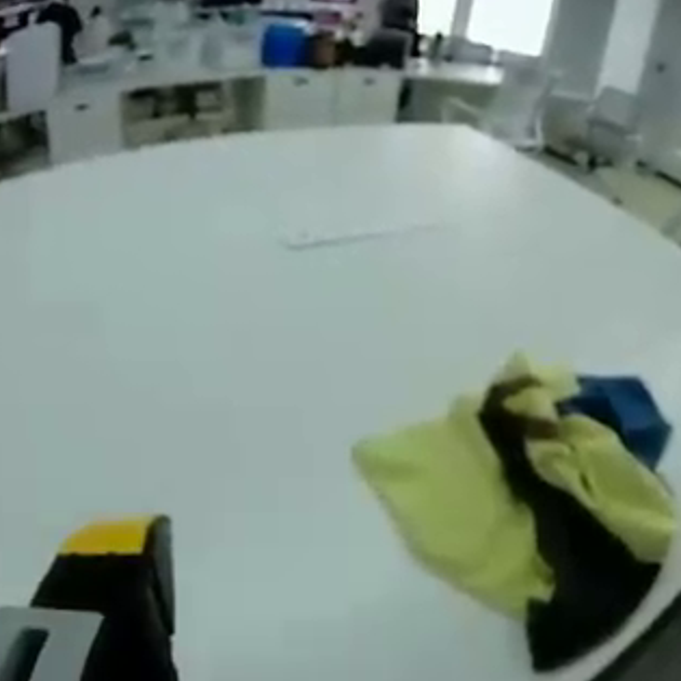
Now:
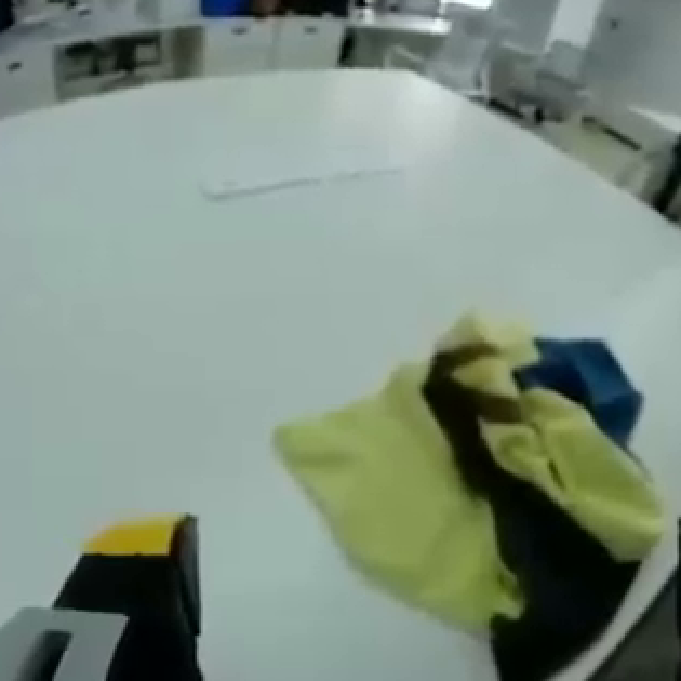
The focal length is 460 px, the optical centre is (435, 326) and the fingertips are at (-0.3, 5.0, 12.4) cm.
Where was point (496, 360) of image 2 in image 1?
[540, 390]
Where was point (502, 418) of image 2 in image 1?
[542, 436]
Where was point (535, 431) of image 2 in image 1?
[570, 448]
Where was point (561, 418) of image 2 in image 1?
[593, 438]
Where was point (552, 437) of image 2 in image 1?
[584, 454]
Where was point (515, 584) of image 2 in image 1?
[550, 575]
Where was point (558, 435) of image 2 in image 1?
[590, 452]
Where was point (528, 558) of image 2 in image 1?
[563, 554]
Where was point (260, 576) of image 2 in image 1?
[324, 567]
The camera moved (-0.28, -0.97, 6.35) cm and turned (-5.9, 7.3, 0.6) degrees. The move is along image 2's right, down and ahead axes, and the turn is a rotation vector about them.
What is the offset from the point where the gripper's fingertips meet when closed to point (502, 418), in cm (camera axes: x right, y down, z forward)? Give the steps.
In image 1: (542, 436)
Lens distortion: too large to triangulate
Estimated depth ≈ 28.1 cm
Right of the camera = (x - centre x) × depth / focal length = (502 - 435) × 28.1 / 460 = 4.1 cm
Down from the camera = (y - centre y) × depth / focal length = (418 - 326) × 28.1 / 460 = 5.6 cm
Offset = (right, down, depth) - fingertips = (4.1, 5.6, 28.1) - (-0.3, 5.0, 12.4) = (4.4, 0.6, 15.7) cm
Is that point where the fingertips would close? no
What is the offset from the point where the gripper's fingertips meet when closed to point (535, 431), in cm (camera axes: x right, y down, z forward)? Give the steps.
In image 1: (570, 448)
Lens distortion: too large to triangulate
Estimated depth ≈ 27.4 cm
Right of the camera ≈ 6.2 cm
Down from the camera ≈ 6.5 cm
Offset = (right, down, depth) - fingertips = (6.2, 6.5, 27.4) - (-0.3, 5.0, 12.4) = (6.5, 1.5, 15.0) cm
Is that point where the fingertips would close? no
